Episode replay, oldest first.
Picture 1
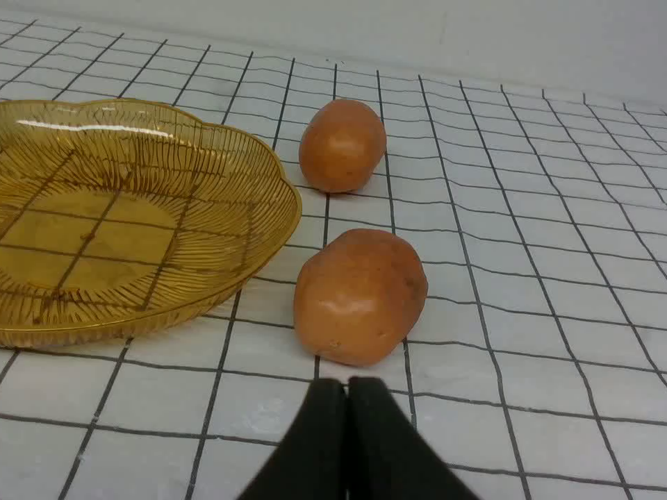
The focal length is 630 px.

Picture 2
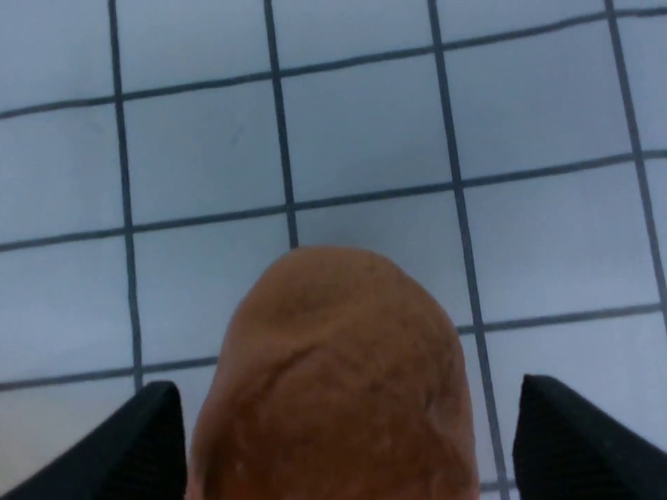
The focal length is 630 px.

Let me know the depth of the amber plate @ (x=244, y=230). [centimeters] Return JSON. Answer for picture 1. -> {"value_cm": 40.5}
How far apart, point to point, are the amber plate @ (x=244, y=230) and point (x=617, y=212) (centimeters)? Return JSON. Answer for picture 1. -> {"value_cm": 29.9}
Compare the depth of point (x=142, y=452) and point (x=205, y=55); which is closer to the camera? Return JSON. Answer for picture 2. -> {"value": "point (x=142, y=452)"}
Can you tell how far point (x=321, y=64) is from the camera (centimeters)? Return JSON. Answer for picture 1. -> {"value_cm": 70.9}
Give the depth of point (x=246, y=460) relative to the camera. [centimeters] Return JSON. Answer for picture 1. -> {"value_cm": 27.1}
